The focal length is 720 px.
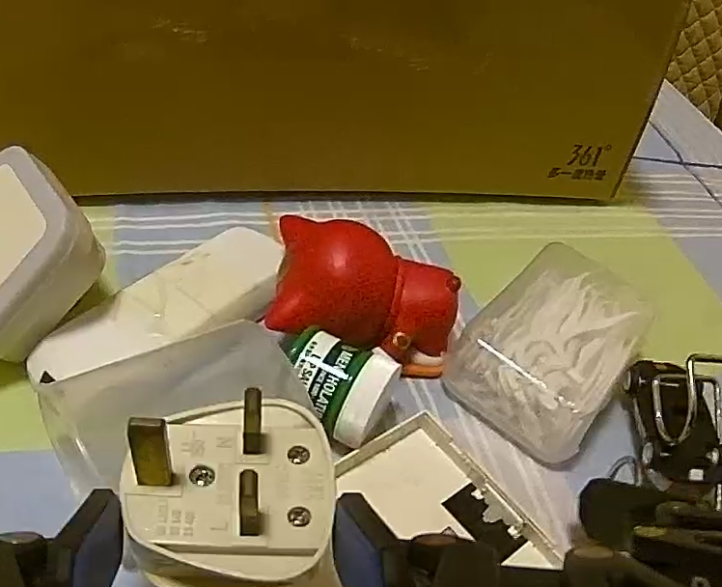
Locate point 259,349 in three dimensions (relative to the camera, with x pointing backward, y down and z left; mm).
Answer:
(-226, 17, 32)

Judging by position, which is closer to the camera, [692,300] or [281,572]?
[281,572]

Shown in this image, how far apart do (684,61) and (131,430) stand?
37.42 inches

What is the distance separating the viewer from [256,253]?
0.900 ft

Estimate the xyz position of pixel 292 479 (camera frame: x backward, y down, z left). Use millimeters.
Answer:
(-156, 41, 15)

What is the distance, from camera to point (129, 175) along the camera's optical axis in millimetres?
296

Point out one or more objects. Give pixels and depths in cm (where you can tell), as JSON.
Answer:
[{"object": "big open cardboard box", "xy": [296, 47], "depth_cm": 27.3}, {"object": "white plug", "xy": [226, 492], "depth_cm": 15.2}, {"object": "clear plastic tub", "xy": [150, 396]}, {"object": "white square night light", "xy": [1, 260], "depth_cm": 21.1}, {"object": "shiny metal clip stand", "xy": [696, 416], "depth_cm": 23.7}, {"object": "red toy", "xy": [359, 291], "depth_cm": 24.5}]

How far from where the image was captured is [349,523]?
0.136m

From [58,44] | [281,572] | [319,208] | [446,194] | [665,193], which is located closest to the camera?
[281,572]

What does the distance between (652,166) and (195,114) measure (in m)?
0.298

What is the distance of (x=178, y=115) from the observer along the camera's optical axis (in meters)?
0.281

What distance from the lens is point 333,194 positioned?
33.8 cm

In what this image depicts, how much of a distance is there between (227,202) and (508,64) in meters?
0.141

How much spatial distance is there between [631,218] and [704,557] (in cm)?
27.3

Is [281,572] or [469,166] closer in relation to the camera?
[281,572]

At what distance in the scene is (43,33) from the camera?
239 millimetres

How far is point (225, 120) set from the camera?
28.9 centimetres

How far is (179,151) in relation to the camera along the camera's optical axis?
0.294 meters
